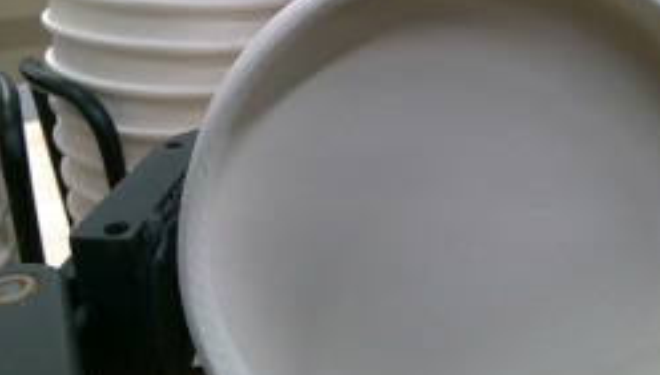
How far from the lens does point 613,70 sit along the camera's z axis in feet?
0.26

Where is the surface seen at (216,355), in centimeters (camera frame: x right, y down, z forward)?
(-1.6, 2.3, 8.3)

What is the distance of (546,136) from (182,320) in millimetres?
61

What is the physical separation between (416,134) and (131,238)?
42 mm

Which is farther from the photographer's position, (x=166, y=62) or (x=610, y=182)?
(x=166, y=62)

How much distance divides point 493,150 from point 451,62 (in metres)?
0.01

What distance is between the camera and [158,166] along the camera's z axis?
0.310 ft

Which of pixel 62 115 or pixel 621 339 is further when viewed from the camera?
pixel 62 115

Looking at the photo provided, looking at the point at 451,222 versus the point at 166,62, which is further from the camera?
the point at 166,62

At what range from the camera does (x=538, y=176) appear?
3.35 inches

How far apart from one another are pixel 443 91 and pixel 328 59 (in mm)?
17

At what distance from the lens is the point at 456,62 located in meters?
0.08

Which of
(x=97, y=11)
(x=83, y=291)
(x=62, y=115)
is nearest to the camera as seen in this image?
(x=83, y=291)

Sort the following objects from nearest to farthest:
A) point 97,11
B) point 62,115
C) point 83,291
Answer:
point 83,291, point 97,11, point 62,115

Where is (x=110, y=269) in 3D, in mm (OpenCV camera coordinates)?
(-28, 11, 78)

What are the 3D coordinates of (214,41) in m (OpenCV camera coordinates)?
(-0.035, -0.045, 0.178)

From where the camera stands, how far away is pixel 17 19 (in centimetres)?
145.8

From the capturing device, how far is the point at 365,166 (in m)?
0.09

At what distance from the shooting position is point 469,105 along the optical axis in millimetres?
84

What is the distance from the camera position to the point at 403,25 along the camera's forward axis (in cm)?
8.1

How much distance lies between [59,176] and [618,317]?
0.701 feet

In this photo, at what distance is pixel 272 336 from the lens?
0.09m

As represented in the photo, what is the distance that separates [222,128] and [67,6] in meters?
0.13
